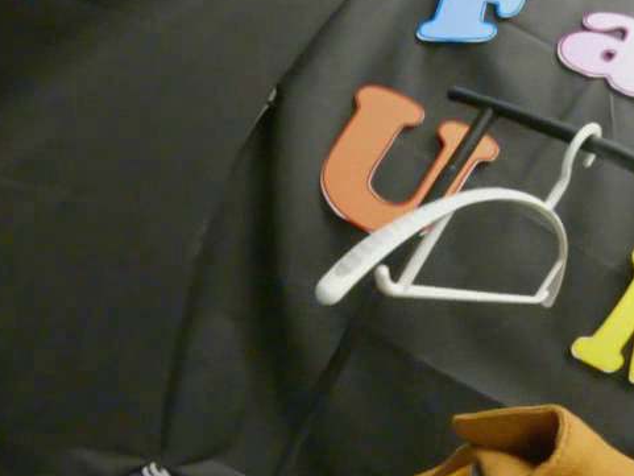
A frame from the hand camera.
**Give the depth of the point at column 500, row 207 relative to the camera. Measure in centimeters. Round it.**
68 centimeters.

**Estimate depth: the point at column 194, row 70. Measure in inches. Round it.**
27 inches.

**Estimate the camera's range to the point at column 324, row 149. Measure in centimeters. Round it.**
81 centimeters.

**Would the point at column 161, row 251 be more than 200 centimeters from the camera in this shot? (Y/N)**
N.

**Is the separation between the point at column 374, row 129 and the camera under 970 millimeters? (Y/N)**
Y.

